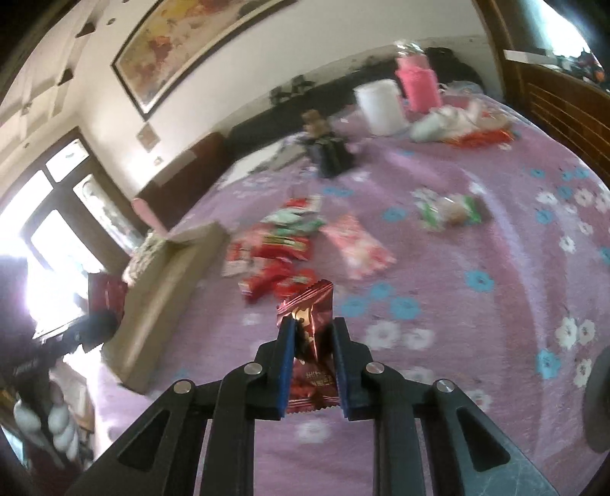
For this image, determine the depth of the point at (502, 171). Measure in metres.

0.197 metres

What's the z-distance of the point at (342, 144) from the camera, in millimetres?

329 millimetres

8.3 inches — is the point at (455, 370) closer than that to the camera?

yes

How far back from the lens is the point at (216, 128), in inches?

68.8 inches

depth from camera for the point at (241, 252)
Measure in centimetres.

30.7 centimetres

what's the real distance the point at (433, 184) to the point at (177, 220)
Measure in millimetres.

1576 millimetres

